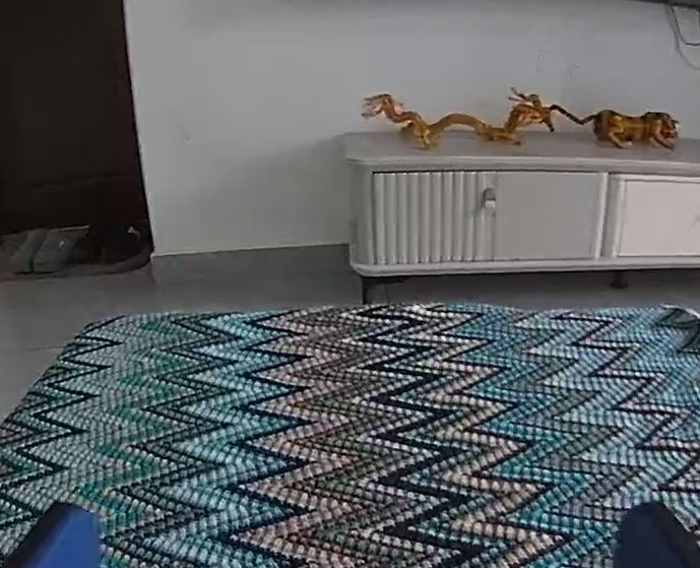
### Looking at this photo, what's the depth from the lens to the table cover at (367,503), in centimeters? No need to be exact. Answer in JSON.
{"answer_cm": 34}

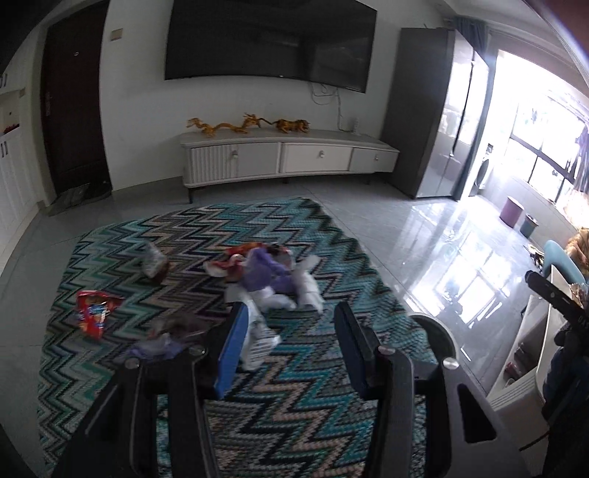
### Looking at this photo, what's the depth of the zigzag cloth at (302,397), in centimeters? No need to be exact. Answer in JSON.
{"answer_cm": 21}

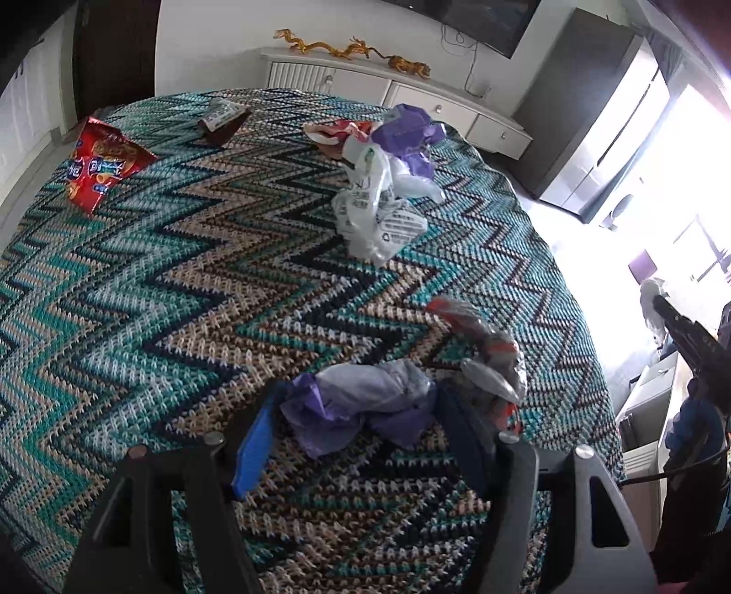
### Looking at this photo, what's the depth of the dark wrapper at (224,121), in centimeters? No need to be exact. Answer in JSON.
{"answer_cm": 19}

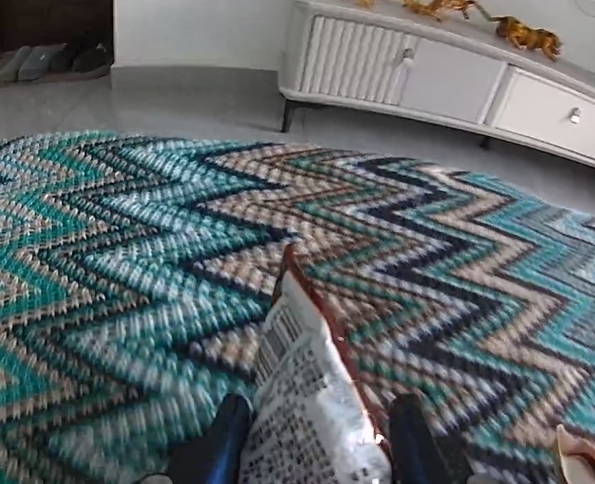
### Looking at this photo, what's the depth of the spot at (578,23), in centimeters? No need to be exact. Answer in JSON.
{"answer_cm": 120}

